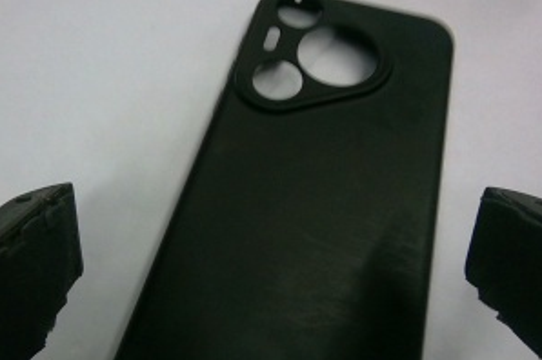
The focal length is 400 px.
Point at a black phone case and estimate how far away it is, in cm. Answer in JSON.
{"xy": [277, 317], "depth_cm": 10.4}
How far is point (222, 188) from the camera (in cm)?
12.0
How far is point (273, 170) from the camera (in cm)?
12.2
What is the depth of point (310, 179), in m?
0.121
